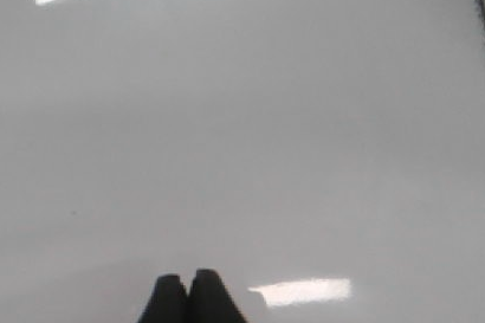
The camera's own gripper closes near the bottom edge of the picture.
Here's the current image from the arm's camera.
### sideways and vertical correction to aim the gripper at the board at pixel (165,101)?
Translate 0.007 m left and 0.029 m up.

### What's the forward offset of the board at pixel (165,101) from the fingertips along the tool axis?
Approximately 0.062 m.

